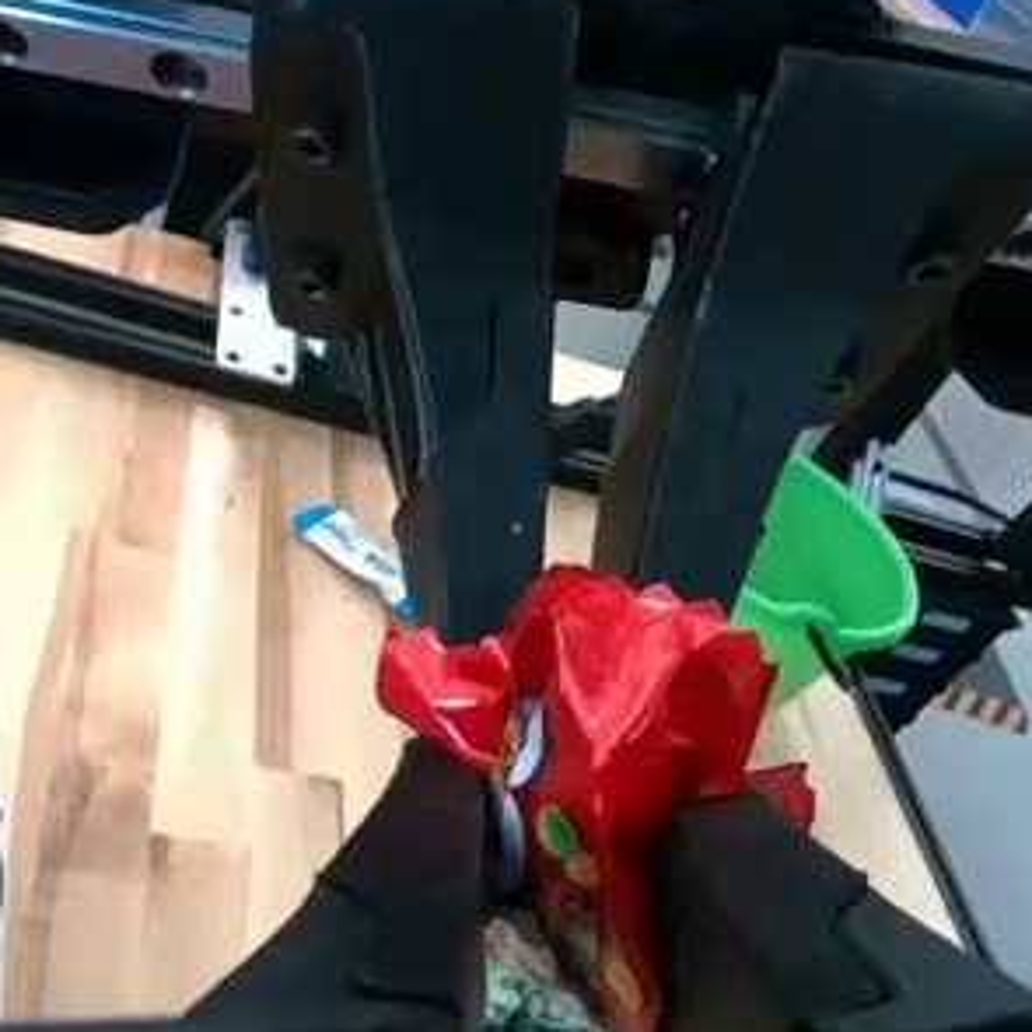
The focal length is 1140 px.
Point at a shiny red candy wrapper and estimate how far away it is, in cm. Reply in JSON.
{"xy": [599, 704], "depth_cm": 9.5}
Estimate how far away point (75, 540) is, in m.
0.58
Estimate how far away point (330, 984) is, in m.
0.06
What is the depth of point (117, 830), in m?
0.48
